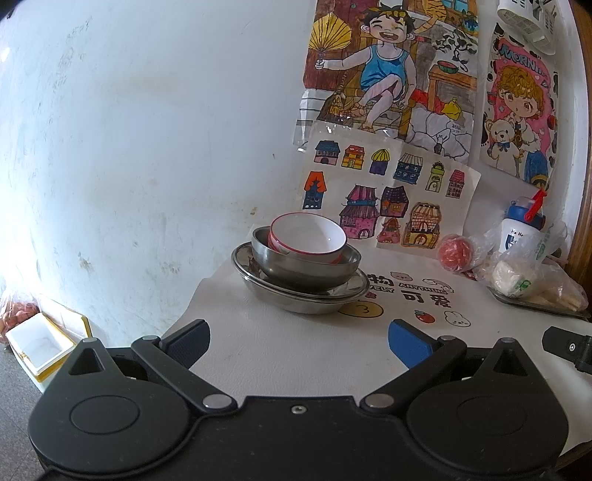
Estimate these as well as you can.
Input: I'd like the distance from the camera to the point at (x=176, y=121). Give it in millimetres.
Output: 517 mm
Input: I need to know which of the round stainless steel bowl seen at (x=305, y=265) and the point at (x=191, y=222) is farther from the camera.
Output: The point at (x=191, y=222)
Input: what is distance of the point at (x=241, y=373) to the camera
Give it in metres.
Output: 0.194 m
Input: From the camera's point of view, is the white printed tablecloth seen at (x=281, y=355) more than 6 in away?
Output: Yes
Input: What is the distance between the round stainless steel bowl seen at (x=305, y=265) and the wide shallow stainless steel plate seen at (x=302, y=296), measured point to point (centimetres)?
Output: 3.2 cm
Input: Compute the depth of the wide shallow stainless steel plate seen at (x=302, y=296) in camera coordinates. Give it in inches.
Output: 10.3 in
